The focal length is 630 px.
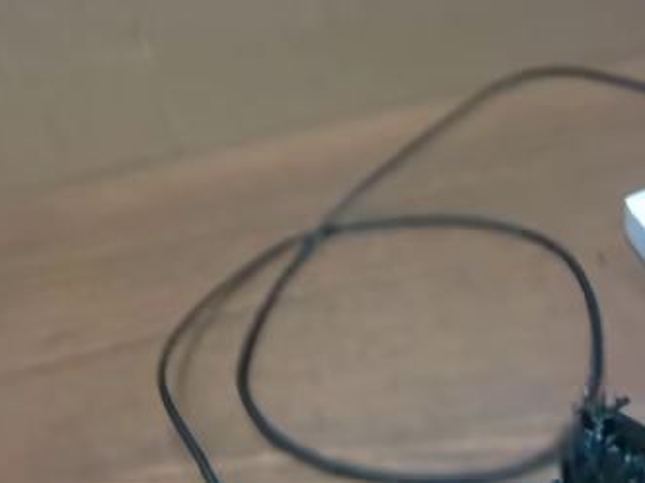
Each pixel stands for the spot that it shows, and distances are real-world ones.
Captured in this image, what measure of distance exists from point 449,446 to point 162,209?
345 millimetres

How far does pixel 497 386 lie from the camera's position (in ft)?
1.03

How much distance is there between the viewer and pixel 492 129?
527 mm

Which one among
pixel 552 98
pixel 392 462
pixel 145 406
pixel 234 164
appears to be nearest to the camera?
pixel 392 462

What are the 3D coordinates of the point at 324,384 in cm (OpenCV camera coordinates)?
(0.0, 7.5, 33.8)

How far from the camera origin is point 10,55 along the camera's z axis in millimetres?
580

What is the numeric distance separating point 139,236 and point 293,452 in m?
0.27

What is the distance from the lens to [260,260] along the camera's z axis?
45.0 cm

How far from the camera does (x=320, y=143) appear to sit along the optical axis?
0.58 m

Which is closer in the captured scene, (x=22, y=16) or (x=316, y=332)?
(x=316, y=332)

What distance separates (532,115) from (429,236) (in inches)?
6.93

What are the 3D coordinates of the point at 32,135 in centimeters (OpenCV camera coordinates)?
(-30.0, -10.9, 62.4)

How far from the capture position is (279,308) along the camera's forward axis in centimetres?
39.9

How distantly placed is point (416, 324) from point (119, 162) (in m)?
0.40

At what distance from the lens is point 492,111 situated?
0.55 meters

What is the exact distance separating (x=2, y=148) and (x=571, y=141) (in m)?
0.54

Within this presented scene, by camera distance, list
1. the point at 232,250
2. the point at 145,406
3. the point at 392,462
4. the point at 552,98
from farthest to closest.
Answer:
1. the point at 552,98
2. the point at 232,250
3. the point at 145,406
4. the point at 392,462

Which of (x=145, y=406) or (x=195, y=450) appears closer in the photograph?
(x=195, y=450)

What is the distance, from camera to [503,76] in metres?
0.59

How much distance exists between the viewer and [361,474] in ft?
0.95

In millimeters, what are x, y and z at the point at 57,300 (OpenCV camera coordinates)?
(-200, 45, 464)

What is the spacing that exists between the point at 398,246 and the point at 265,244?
99 millimetres

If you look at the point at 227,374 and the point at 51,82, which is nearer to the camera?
the point at 227,374
